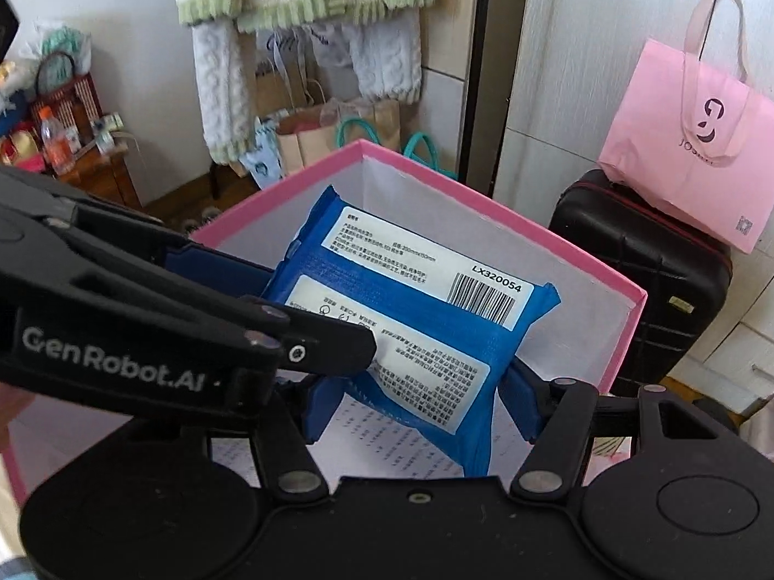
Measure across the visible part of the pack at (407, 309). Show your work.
True span ≈ 6.4 cm
Opposite edges: (366, 403), (437, 243)
Apparent span = √((437 - 366)² + (403 - 243)²) = 175 px
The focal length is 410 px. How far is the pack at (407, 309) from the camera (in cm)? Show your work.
Distance = focal length · true span / apparent span = 410 · 6.4 / 175 = 15.0 cm
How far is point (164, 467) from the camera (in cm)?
5.3
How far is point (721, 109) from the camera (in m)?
0.48
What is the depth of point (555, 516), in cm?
4.9
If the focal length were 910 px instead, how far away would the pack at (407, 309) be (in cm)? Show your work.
Distance = focal length · true span / apparent span = 910 · 6.4 / 175 = 33.3 cm
